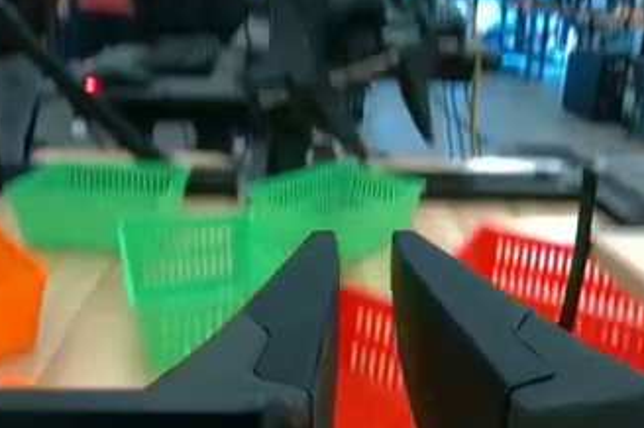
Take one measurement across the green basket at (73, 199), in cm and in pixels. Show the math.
Actual size ≈ 14.9 cm
Edges: (14, 208), (177, 208)
Apparent size = 177 − 14 = 163 px
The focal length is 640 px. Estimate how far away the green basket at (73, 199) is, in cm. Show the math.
Distance from the camera = focal length × actual size ÷ apparent size = 640 × 14.9 ÷ 163 = 58.5 cm
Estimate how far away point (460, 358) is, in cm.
7.3
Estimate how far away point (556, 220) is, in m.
0.72
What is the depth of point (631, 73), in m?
4.35
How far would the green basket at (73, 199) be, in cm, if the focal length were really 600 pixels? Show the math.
Distance from the camera = focal length × actual size ÷ apparent size = 600 × 14.9 ÷ 163 = 54.8 cm
